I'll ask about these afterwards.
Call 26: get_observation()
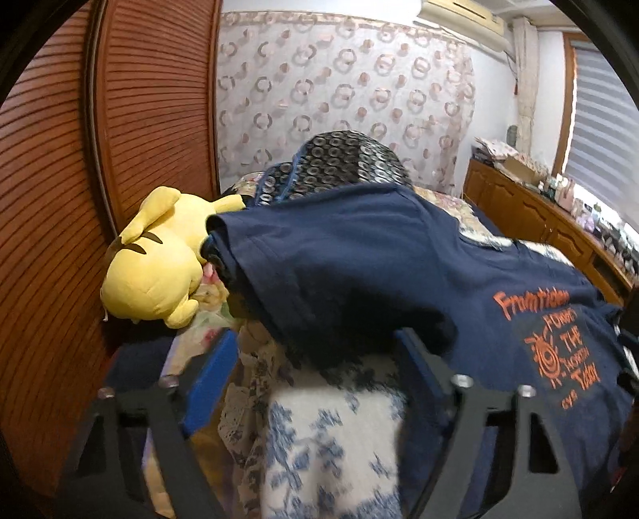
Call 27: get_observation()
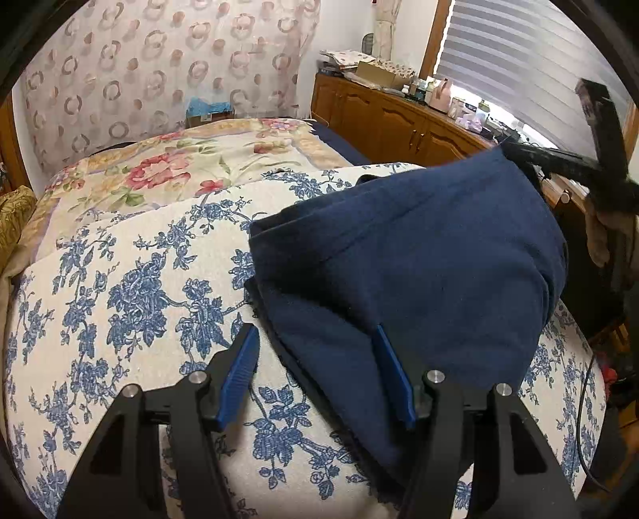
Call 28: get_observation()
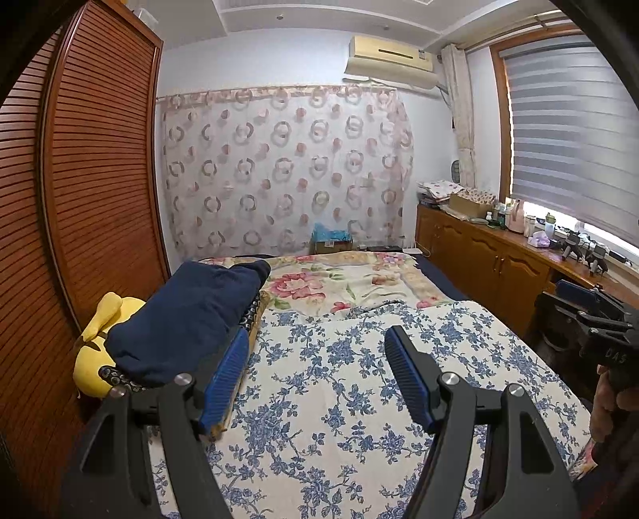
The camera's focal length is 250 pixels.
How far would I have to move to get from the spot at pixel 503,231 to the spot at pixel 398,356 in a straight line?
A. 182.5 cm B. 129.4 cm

A.

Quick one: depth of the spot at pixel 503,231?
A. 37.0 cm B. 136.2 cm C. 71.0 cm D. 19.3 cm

B.

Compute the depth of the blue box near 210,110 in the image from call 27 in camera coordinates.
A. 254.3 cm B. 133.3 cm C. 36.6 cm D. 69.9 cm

B.

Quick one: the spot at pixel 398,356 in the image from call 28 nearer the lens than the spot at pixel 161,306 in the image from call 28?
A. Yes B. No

A.

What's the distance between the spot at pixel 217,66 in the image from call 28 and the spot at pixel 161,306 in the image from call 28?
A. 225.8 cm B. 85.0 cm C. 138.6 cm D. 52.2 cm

A.

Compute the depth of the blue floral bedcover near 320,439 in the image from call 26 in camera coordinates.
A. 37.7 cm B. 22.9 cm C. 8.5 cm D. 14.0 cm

D.

